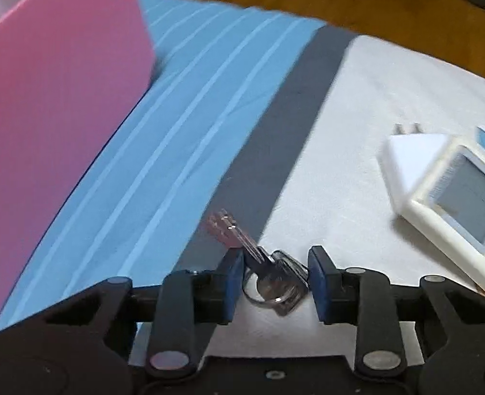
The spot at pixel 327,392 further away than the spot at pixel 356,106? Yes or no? no
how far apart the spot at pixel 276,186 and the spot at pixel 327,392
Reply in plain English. roughly 14.4 cm
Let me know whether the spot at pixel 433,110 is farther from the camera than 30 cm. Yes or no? no
